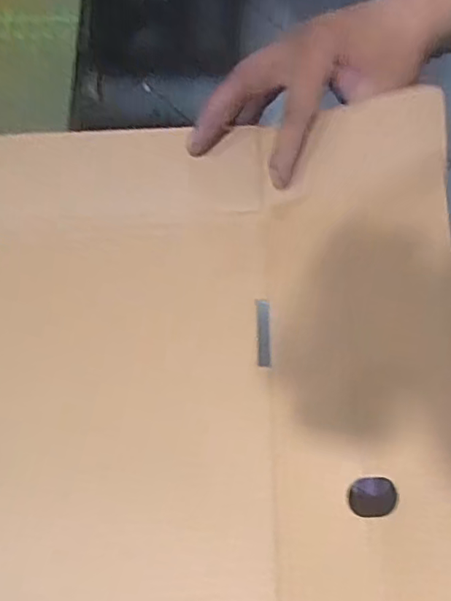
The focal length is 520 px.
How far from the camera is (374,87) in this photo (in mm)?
314

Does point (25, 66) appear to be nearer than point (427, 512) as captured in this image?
No

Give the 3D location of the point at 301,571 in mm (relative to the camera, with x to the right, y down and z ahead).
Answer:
(40, 142, 248)

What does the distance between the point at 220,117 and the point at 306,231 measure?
84 millimetres

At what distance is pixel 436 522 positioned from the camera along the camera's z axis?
0.22 meters

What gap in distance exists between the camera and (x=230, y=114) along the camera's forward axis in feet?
1.11

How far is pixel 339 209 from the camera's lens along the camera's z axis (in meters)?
0.31

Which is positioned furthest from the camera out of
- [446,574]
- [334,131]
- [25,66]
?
[25,66]

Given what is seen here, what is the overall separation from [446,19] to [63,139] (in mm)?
231

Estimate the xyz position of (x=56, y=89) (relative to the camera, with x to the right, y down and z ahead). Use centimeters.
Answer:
(-11.1, -13.7, 41.6)

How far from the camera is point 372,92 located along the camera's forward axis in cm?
31.5

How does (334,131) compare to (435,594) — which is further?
(334,131)

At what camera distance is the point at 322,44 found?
0.32 meters

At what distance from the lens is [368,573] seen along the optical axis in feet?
0.75

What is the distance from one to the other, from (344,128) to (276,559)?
24.5 cm

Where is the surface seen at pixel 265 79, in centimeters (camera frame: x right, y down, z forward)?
(2.6, -12.0, 32.8)

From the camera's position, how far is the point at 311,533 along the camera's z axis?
9.89 inches

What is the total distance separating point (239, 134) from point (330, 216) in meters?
0.08

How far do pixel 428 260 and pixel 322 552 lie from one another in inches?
6.32

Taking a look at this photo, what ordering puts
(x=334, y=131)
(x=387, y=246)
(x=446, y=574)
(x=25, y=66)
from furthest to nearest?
(x=25, y=66) > (x=334, y=131) > (x=387, y=246) > (x=446, y=574)

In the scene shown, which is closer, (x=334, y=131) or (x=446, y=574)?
(x=446, y=574)

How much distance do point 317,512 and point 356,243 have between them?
0.490ft

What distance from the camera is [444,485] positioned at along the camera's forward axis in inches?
8.79
